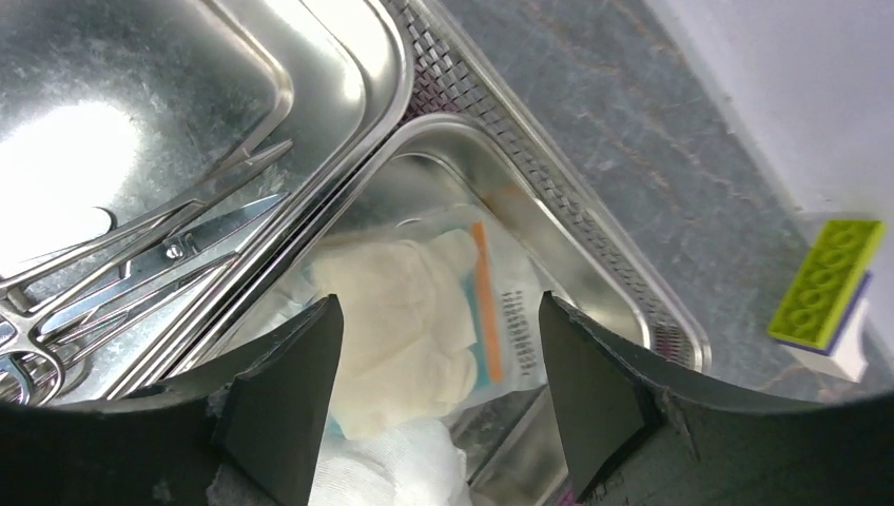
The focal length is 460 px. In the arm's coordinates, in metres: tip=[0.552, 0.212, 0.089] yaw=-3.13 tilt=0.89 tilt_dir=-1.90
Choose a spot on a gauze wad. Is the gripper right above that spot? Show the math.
Gauze wad: at (390, 469)
Spot straight below the gripper: (401, 289)
Offset right in the picture: about -0.003 m
Offset up in the picture: about -0.082 m
Picture right, in the arm's axes = (cos(yaw), sin(yaw)) = (cos(-3.13), sin(-3.13)) = (-1.000, -0.012)
Picture up, in the arm's axes = (-sin(yaw), cos(yaw)) = (0.012, -1.000)
Move = offset right * picture right + offset up * picture up = -0.003 * (-1.000, -0.012) + (-0.082) * (0.012, -1.000) = (0.002, 0.082) m
New position = tip + move = (0.552, 0.212) + (0.002, 0.082) = (0.554, 0.294) m
Length of the move = sqrt(0.002^2 + 0.082^2) = 0.082 m
Lined up (within 0.02 m)? 0.082 >= 0.02, so no
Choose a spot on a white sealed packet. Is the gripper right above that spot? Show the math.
White sealed packet: at (506, 316)
Spot straight below the gripper: (401, 289)
Offset right in the picture: about 0.057 m
Offset up in the picture: about -0.019 m
Picture right, in the arm's axes = (cos(yaw), sin(yaw)) = (cos(-3.13), sin(-3.13)) = (-1.000, -0.012)
Picture up, in the arm's axes = (-sin(yaw), cos(yaw)) = (0.012, -1.000)
Move = offset right * picture right + offset up * picture up = 0.057 * (-1.000, -0.012) + (-0.019) * (0.012, -1.000) = (-0.057, 0.018) m
New position = tip + move = (0.552, 0.212) + (-0.057, 0.018) = (0.495, 0.230) m
Length of the move = sqrt((-0.057)^2 + 0.018^2) = 0.060 m
Lined up (within 0.02 m)? 0.060 >= 0.02, so no
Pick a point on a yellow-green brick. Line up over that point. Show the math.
Yellow-green brick: at (828, 279)
Spot straight below the gripper: (401, 289)
Offset right in the picture: about 0.305 m
Offset up in the picture: about -0.012 m (measured in the arm's xy plane; from this camera angle, the point appears above the landing spot)
Picture right, in the arm's axes = (cos(yaw), sin(yaw)) = (cos(-3.13), sin(-3.13)) = (-1.000, -0.012)
Picture up, in the arm's axes = (-sin(yaw), cos(yaw)) = (0.012, -1.000)
Move = offset right * picture right + offset up * picture up = 0.305 * (-1.000, -0.012) + (-0.012) * (0.012, -1.000) = (-0.305, 0.008) m
New position = tip + move = (0.552, 0.212) + (-0.305, 0.008) = (0.247, 0.220) m
Length of the move = sqrt((-0.305)^2 + 0.008^2) = 0.305 m
Already lined up (within 0.02 m)? 0.305 >= 0.02, so no
